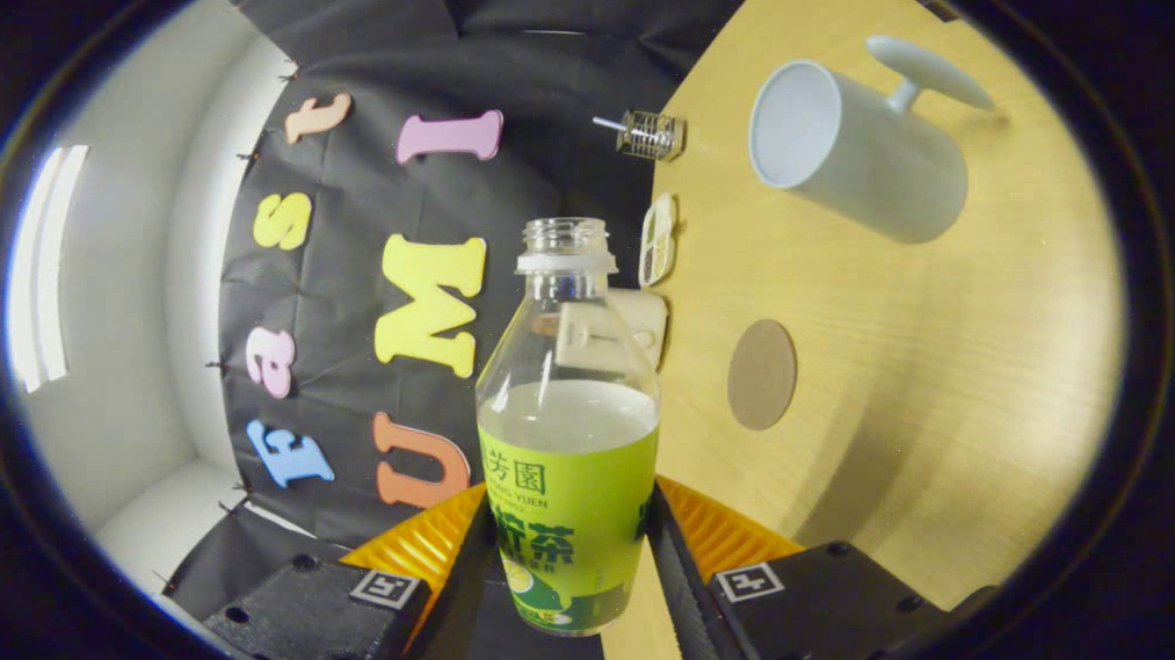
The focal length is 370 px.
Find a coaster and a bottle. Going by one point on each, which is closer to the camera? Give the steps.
Coaster: at (763, 375), depth ≈ 30.3 cm
Bottle: at (568, 426), depth ≈ 10.3 cm
Comparison: 10.3 < 30.3
Answer: bottle
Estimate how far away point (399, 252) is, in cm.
82.1
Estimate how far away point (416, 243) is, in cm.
81.7
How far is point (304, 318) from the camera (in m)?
0.845
